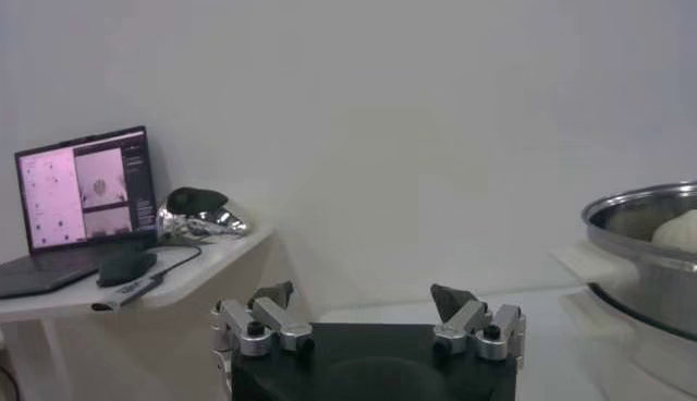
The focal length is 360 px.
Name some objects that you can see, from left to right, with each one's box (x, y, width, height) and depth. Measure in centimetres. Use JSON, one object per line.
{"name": "laptop", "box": [0, 126, 157, 173], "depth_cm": 81.5}
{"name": "black computer mouse", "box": [97, 252, 60, 35], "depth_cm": 52.9}
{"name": "silver steamer pot", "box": [582, 182, 115, 159], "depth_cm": 28.8}

